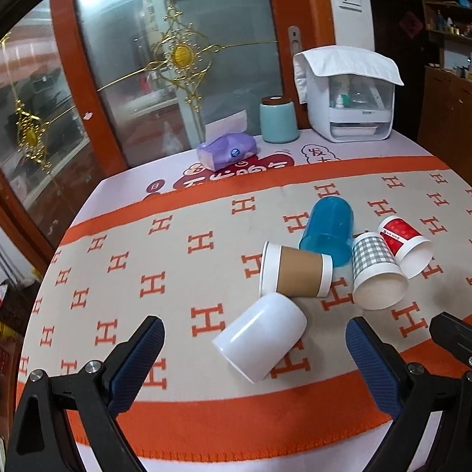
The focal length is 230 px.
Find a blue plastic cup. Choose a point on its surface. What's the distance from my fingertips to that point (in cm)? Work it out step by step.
Where the fingertips would meet: pixel (251, 315), depth: about 13.1 cm
Blue plastic cup: pixel (329, 230), depth: about 28.4 cm
Forward = object depth - fingertip depth = 28.4 - 13.1 = 15.3 cm
Right of the fingertips: about 9.9 cm
Down from the fingertips: about -6.6 cm
Total distance = sqrt(forward^2 + right^2 + down^2) = sqrt(15.3^2 + 9.9^2 + (-6.6)^2) = 19.4 cm
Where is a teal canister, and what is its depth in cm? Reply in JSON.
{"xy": [279, 119], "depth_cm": 56.1}
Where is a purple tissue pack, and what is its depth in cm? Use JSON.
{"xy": [227, 151], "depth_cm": 53.2}
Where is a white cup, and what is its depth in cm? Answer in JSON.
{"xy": [261, 341], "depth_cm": 21.3}
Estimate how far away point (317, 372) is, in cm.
22.9
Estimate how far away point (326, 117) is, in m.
0.53
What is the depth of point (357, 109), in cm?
49.4
